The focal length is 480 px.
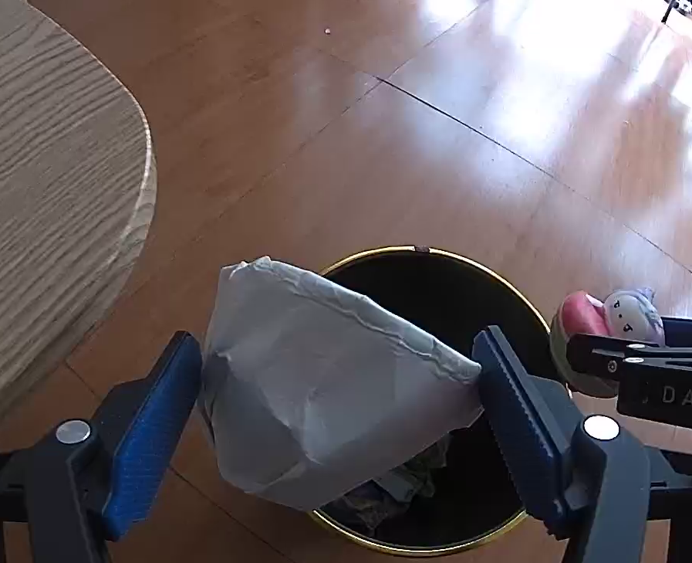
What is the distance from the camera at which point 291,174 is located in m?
0.775

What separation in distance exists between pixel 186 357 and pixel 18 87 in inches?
6.95

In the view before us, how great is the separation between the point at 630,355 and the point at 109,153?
0.228 meters

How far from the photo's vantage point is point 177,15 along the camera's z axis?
0.991 meters

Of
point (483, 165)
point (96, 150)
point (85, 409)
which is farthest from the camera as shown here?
point (483, 165)

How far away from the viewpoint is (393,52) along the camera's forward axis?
1030mm

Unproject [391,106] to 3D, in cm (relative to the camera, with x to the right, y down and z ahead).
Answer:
(9.5, -35.2, 91.7)

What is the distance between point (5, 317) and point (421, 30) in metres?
1.234

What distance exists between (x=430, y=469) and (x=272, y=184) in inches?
19.60

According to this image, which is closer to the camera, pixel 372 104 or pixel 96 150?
pixel 96 150

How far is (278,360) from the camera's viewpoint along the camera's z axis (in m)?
0.108

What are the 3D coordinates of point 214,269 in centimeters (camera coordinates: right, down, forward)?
(-18.8, -1.5, 66.0)

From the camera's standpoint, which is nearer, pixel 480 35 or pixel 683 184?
pixel 683 184

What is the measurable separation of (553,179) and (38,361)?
951mm

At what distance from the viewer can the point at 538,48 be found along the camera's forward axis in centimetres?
119.8

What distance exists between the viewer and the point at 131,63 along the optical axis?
2.852ft

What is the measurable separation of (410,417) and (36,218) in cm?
14.0

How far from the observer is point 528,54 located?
3.796 ft

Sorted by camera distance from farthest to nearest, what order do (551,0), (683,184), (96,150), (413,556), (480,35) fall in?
1. (551,0)
2. (480,35)
3. (683,184)
4. (413,556)
5. (96,150)

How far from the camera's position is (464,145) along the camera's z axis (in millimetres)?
892

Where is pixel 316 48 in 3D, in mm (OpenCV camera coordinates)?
(-65, -528, 990)

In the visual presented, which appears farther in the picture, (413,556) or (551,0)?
(551,0)

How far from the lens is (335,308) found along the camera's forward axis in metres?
0.110
